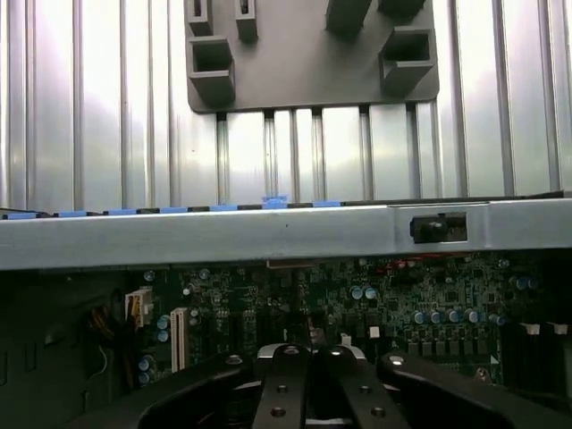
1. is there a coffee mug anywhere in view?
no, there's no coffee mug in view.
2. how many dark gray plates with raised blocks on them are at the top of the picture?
there's just one.
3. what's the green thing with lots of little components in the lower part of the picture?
a circuit board
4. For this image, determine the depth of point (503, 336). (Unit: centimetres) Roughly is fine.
Roughly 26 centimeters
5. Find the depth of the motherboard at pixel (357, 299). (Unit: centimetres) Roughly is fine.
Roughly 27 centimeters
